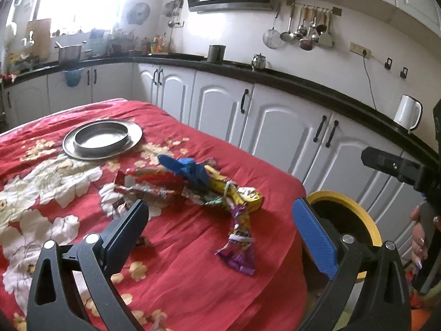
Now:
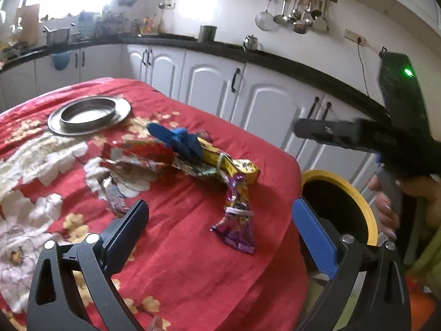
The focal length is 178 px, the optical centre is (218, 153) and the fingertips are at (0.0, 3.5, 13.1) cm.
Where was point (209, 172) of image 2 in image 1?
[215, 202]
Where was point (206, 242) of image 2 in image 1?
[211, 264]
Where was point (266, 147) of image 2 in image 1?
[271, 173]
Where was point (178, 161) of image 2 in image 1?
[187, 191]
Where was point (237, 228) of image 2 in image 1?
[239, 252]
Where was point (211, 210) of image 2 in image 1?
[217, 235]
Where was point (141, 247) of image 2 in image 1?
[152, 267]
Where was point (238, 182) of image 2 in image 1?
[241, 212]
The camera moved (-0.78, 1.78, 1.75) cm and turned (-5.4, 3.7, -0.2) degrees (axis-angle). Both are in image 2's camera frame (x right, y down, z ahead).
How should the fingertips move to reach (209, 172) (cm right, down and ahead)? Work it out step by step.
In image 1: (215, 202)
Lens distortion: too large to triangulate
Estimated depth ~ 20.3 cm
Right of the camera = (x - centre x) * depth / focal length = (209 - 218) * 20.3 / 178 = -1.0 cm
Down from the camera = (y - centre y) * depth / focal length = (172 - 153) * 20.3 / 178 = 2.2 cm
From the fingertips = (right, down, depth) - fingertips = (-1.0, 2.2, 20.3) - (0.0, 3.5, 13.1) = (-1.0, -1.3, 7.2) cm
If I closed now, would that point be between the fingertips? no
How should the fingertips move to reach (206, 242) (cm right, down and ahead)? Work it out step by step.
In image 1: (211, 264)
Lens distortion: too large to triangulate
Estimated depth ~ 16.3 cm
Right of the camera ~ -1.2 cm
Down from the camera ~ 8.9 cm
From the fingertips = (right, down, depth) - fingertips = (-1.2, 8.9, 16.3) - (0.0, 3.5, 13.1) = (-1.2, 5.4, 3.2) cm
If I closed now, would that point be between the fingertips? no
